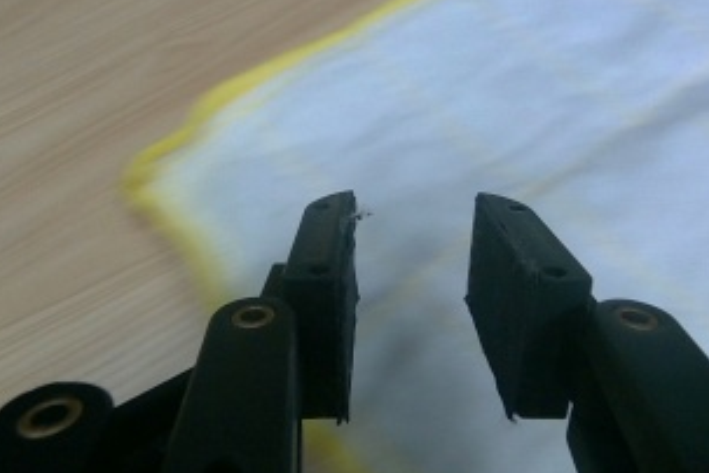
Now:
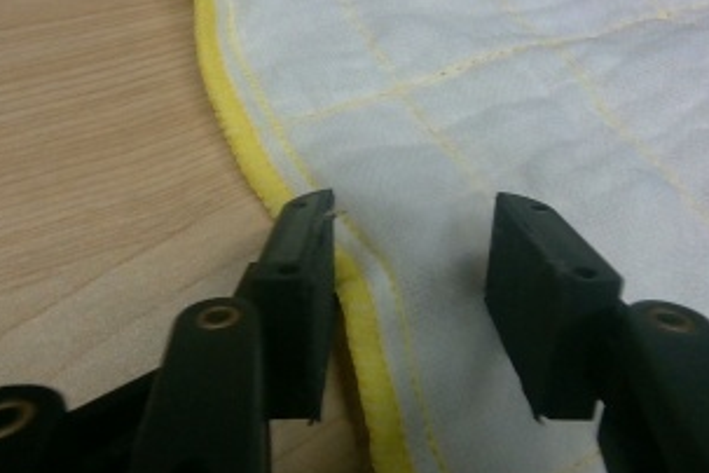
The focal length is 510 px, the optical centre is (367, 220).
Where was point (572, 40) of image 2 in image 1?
[582, 220]
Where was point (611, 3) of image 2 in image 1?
[616, 160]
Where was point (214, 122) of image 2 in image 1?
hidden
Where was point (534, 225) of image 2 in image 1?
on the gripper
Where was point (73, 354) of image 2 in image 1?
out of view
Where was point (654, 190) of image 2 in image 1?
hidden
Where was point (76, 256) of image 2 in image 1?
out of view
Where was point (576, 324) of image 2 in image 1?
on the gripper
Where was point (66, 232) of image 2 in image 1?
out of view
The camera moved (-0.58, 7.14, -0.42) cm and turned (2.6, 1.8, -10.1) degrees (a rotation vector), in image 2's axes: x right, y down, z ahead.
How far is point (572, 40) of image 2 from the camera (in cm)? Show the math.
Same point in image 1: (582, 220)
Lens distortion: small
Corrected for the turn = (582, 220) rotated by (-2.6, -1.8, 10.1) degrees = (559, 279)
Disparity in y = 279 - 40 = 239 px
Pixels from centre = 279 - 220 = 59 px
Depth = (focal length * move down - pixels from centre * move ahead) / disparity = (510 * 7.14 - 59 * (-0.42)) / 239 = (3641.4 - (-24.78)) / 239 = 3666.18 / 239 = 15.3 cm
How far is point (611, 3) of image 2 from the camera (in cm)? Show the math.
Same point in image 1: (616, 160)
Lens distortion: small
Corrected for the turn = (616, 160) rotated by (-2.6, -1.8, 10.1) degrees = (600, 226)
Disparity in y = 226 - 3 = 223 px
Pixels from centre = 226 - 220 = 6 px
Depth = (focal length * move down - pixels from centre * move ahead) / disparity = (510 * 7.14 - 6 * (-0.42)) / 223 = (3641.4 - (-2.52)) / 223 = 3643.92 / 223 = 16.3 cm
